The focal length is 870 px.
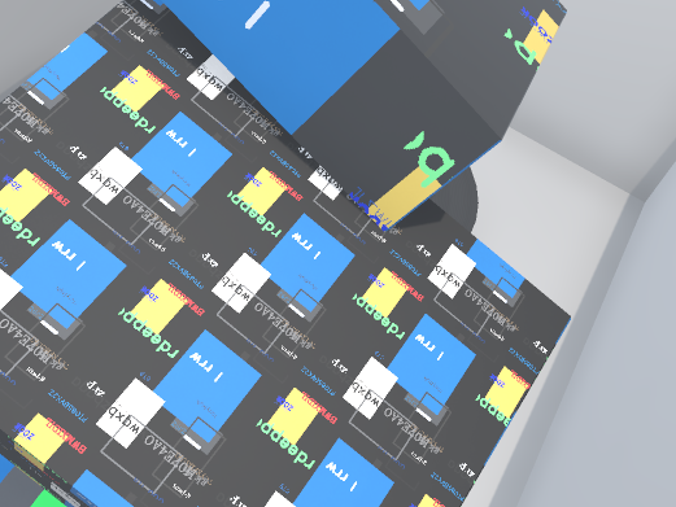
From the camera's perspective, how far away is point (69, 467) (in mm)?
260

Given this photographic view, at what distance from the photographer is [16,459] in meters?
0.296

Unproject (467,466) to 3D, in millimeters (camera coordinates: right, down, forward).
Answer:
(45, 74, 301)

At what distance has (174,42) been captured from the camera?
1.054 ft

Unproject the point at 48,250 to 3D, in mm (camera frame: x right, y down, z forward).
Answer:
(-93, -1, 280)

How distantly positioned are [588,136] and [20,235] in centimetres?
46.7

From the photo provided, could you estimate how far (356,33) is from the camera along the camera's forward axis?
0.288 metres

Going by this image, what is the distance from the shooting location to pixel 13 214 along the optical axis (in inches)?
11.04

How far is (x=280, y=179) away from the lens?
0.316 m

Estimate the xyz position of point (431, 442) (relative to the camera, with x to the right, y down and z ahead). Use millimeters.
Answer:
(32, 65, 299)

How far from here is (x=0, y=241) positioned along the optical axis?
276mm

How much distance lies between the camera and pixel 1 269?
0.273 meters

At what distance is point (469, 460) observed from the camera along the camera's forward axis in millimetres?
302
